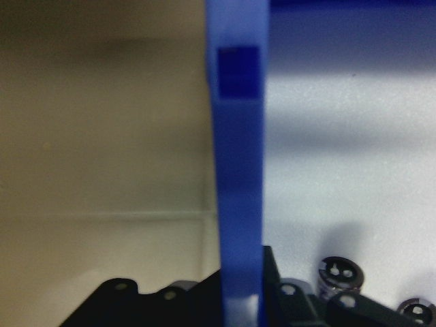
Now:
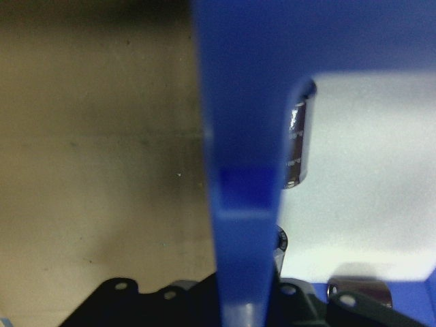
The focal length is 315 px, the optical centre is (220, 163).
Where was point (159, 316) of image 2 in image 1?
on the gripper
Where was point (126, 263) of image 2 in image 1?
hidden
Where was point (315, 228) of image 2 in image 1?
out of view
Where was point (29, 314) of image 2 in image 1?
out of view
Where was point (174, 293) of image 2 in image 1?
on the gripper
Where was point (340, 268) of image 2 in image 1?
out of view
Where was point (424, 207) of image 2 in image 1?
out of view
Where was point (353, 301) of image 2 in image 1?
on the gripper
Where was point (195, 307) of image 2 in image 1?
on the gripper
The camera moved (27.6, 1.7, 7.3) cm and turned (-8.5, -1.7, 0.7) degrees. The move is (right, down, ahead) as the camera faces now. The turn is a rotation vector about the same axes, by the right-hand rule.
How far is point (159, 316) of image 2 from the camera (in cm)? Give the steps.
Same point in image 1: it moves with the camera, so can't triangulate
Depth by eye ~ 9.9 cm
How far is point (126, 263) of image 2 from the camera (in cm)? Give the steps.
Same point in image 1: hidden, so can't triangulate
Depth by eye ~ 33.4 cm
